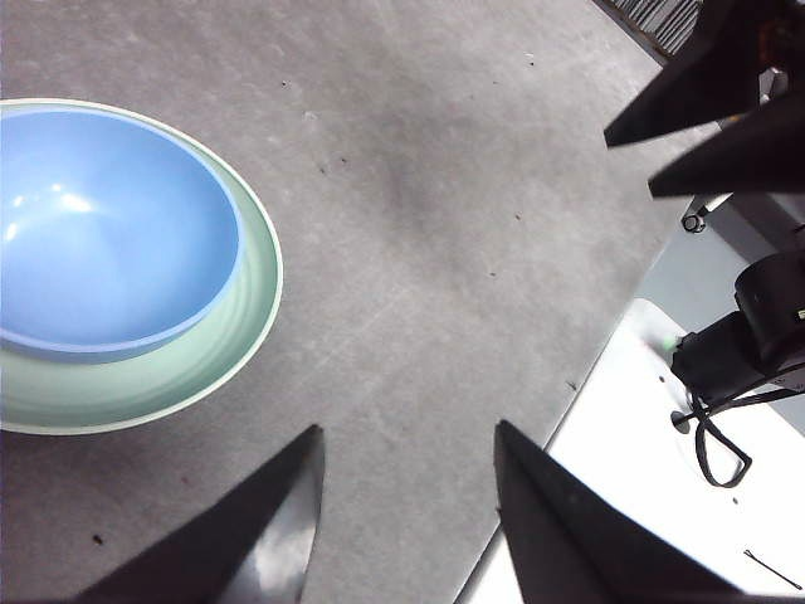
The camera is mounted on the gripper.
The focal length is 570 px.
> Estimate how far the blue bowl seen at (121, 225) sits to the left or right of the gripper tips. Report lengths in millimetres.
154 left
> How far must I translate sideways so my jaws align with the green plate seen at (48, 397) (millimetres)?
153 left
> How much farther forward along the gripper's pointing direction is the blue bowl than the fingertips (millimetres)? Number only.
193
